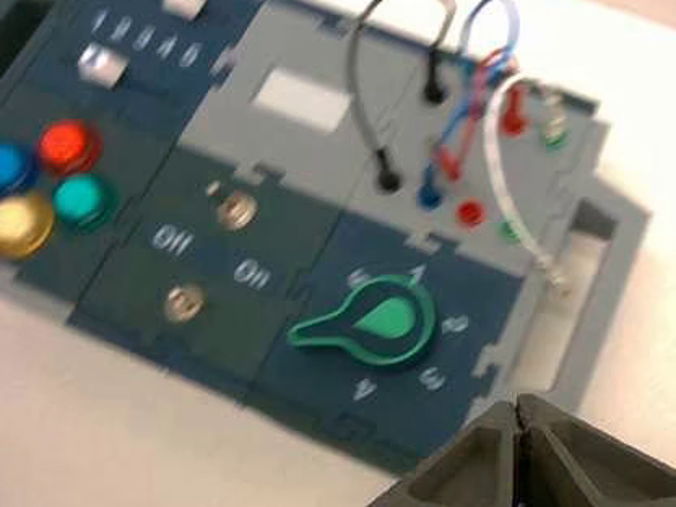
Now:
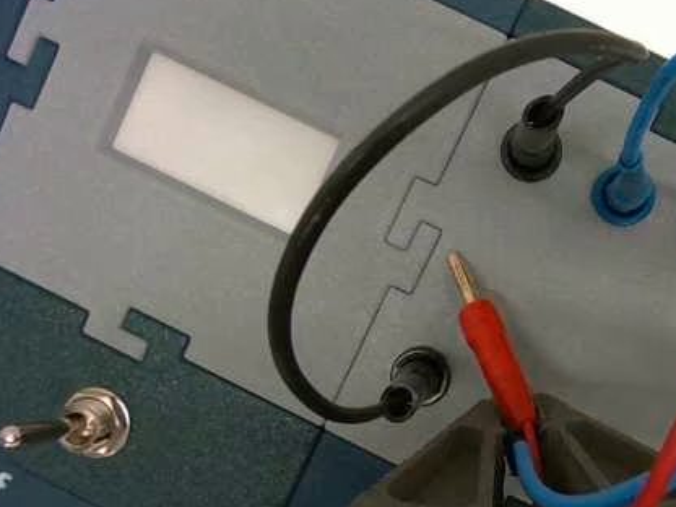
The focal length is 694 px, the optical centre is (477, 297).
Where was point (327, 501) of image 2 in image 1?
[345, 239]
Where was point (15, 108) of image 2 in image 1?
[211, 90]
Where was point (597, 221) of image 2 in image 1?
[465, 119]
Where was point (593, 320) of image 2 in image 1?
[464, 157]
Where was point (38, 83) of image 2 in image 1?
[223, 80]
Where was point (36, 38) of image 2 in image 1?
[224, 63]
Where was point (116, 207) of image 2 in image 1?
[254, 124]
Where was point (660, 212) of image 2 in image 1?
[490, 115]
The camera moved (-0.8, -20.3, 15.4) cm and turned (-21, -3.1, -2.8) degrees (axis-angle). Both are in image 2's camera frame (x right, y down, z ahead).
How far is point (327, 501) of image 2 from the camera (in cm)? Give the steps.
In image 1: (345, 239)
Lens distortion: small
Without the rotation = (345, 239) rotated by (21, 3.1, 2.8) degrees = (382, -43)
Disparity in y = -43 - 501 = -544 px
Pixels from centre = -43 - 297 = -340 px
Depth = (focal length * move down - pixels from centre * move ahead) / disparity = (694 * (-20.3) - (-340) * 15.4) / (-544) = (-14088.2 - (-5236)) / (-544) = -8852.2 / (-544) = 16.3 cm
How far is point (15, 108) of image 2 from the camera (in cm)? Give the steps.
In image 1: (211, 90)
Lens distortion: small
Without the rotation = (211, 90) rotated by (21, 3.1, 2.8) degrees = (222, -245)
Disparity in y = -245 - 108 = -353 px
Pixels from centre = -245 - 297 = -542 px
Depth = (focal length * move down - pixels from centre * move ahead) / disparity = (694 * (-20.3) - (-542) * 15.4) / (-353) = (-14088.2 - (-8346.8)) / (-353) = -5741.4 / (-353) = 16.3 cm
